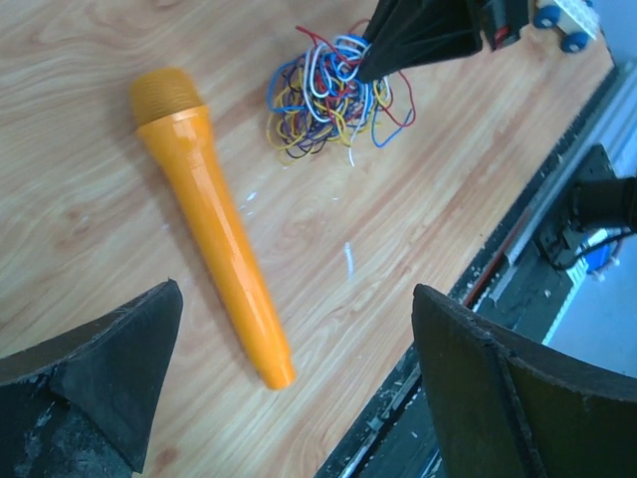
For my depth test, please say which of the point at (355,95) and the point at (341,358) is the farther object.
point at (341,358)
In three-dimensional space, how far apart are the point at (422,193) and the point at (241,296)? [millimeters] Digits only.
224
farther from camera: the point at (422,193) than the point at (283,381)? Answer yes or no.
yes
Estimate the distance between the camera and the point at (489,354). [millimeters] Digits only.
93
